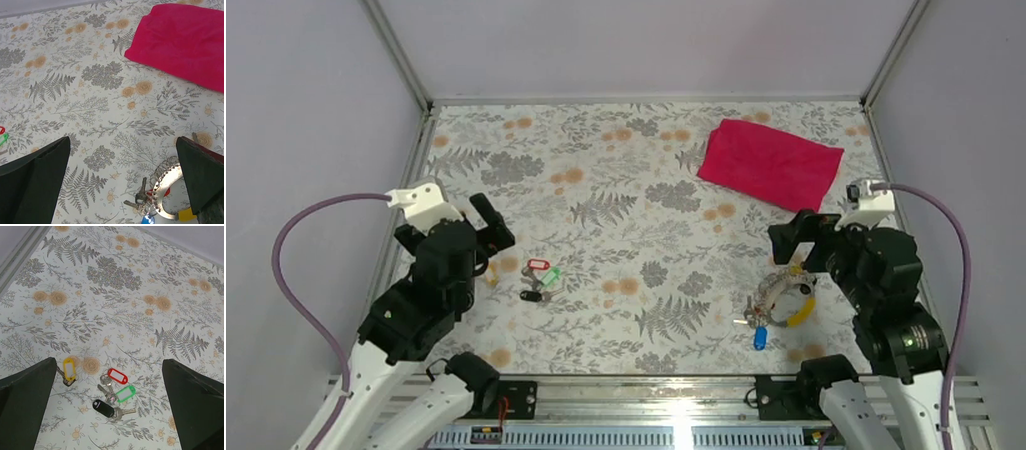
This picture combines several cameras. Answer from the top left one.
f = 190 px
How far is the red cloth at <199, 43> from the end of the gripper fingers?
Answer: 393 millimetres
